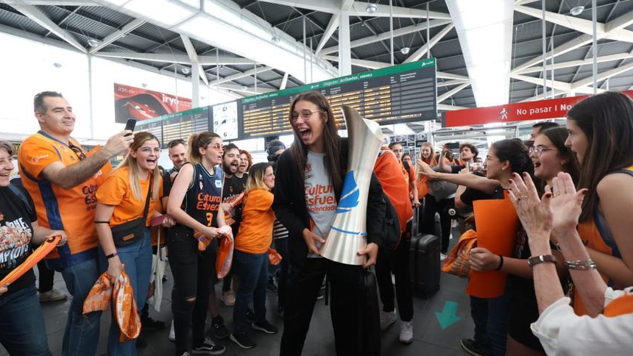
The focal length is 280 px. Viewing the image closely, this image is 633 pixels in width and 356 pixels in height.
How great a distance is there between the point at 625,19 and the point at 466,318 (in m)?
9.73

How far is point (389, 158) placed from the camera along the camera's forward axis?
1989 millimetres

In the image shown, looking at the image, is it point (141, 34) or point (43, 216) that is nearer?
point (43, 216)

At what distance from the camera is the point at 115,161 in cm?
883

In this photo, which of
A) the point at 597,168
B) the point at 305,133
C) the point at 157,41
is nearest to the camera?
the point at 597,168

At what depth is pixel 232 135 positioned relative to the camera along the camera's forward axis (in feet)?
22.5

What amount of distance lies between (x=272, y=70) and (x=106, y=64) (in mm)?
5963

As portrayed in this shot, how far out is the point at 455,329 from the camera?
2.50m

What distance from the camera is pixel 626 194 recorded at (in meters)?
0.83

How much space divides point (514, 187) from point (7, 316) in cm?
229

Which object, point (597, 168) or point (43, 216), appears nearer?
point (597, 168)

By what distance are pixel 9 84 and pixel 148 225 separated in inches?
379

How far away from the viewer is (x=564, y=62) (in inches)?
419

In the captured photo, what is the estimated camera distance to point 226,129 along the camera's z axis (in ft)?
22.9

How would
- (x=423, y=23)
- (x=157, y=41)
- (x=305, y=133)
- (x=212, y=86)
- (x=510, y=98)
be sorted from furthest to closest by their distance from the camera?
1. (x=510, y=98)
2. (x=212, y=86)
3. (x=157, y=41)
4. (x=423, y=23)
5. (x=305, y=133)

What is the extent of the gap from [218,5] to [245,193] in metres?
5.15

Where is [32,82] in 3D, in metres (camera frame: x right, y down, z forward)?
(-8.22, -2.79, 8.12)

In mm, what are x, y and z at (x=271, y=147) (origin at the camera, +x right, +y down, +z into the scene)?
(-589, -405, 3728)

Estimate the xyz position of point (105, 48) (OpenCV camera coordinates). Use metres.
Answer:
(-7.43, -4.55, 9.88)

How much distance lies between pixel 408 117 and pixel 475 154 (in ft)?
3.84

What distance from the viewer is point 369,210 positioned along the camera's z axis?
1.44m

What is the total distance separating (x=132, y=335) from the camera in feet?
5.29

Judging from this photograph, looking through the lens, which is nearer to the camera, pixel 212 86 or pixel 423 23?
pixel 423 23
